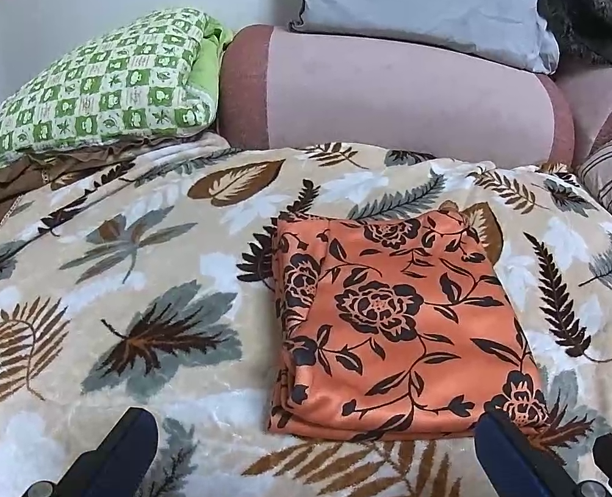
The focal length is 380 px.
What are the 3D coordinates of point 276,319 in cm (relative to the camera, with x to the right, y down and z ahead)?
(-3.0, 7.2, 37.3)

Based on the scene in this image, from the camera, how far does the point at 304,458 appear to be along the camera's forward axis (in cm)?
26.1

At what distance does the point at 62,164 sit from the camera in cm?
57.5

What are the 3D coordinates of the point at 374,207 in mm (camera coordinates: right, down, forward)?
(100, -63, 547)

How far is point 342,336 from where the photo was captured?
0.968 feet

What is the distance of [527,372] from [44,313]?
0.519 m

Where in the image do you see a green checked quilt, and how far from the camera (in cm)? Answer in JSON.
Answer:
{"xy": [108, 79], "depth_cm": 57.9}

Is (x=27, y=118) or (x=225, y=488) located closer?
(x=225, y=488)

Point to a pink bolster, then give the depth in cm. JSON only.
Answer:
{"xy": [401, 91], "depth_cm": 69.1}

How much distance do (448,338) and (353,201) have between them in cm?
29.0

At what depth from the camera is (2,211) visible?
523 millimetres

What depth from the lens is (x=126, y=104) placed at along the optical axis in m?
0.583

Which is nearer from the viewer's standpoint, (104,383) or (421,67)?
(104,383)

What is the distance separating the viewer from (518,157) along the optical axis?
29.03 inches

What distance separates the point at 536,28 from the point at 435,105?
44.5 cm

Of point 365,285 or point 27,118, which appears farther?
point 27,118

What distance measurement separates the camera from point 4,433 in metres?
0.236

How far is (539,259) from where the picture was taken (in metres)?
0.478

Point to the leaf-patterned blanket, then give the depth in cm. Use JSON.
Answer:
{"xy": [71, 311], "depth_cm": 36.7}

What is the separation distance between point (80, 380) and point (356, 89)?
0.665 m
